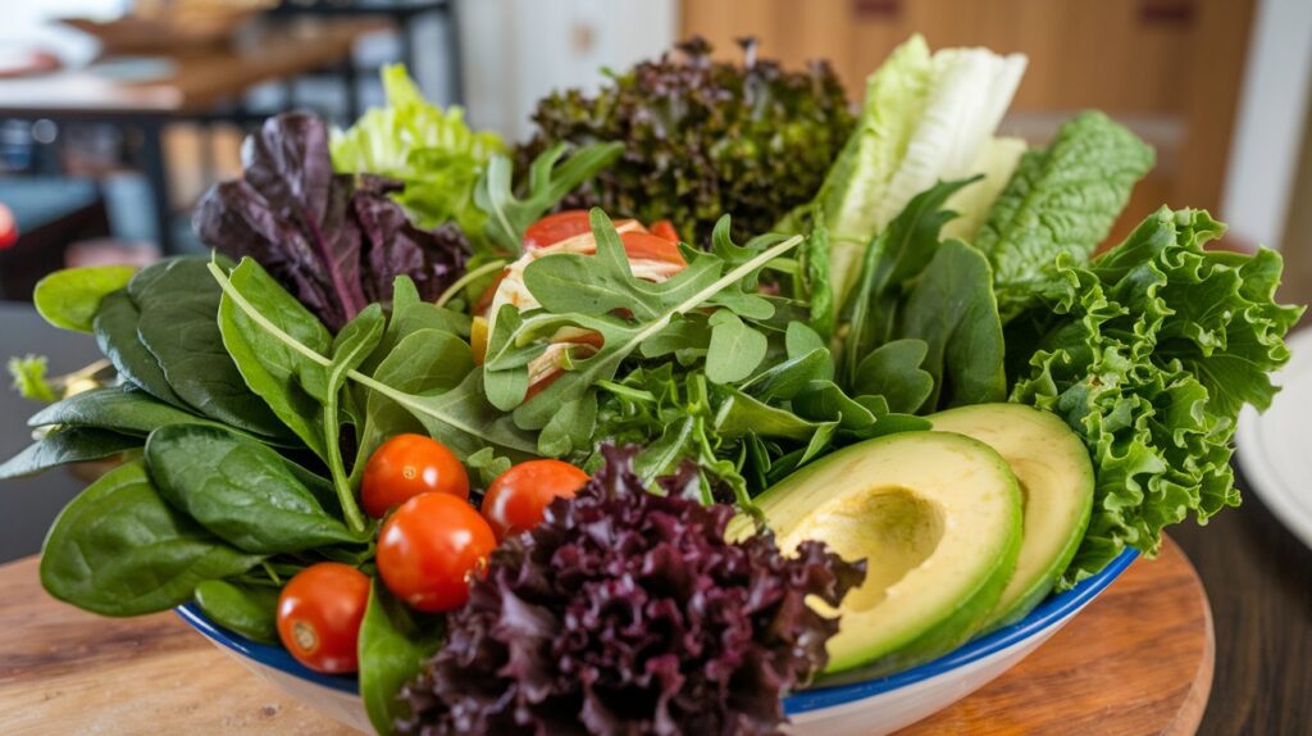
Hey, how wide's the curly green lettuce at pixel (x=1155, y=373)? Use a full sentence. For the curly green lettuce at pixel (x=1155, y=373), the width is 8.6 cm.
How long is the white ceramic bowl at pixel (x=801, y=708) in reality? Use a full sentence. Lengthwise, the white ceramic bowl at pixel (x=801, y=708) comes in at around 25.6 cm.
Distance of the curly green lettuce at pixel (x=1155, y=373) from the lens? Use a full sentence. The estimated depth of the curly green lettuce at pixel (x=1155, y=373) from the camera is 53.3 cm.
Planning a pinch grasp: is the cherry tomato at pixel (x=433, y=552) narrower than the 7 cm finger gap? Yes
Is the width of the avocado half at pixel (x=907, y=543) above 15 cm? No
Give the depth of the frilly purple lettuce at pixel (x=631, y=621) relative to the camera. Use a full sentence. The distance from the camera to the frilly purple lettuce at pixel (x=631, y=621) comes out to 42.2 cm.
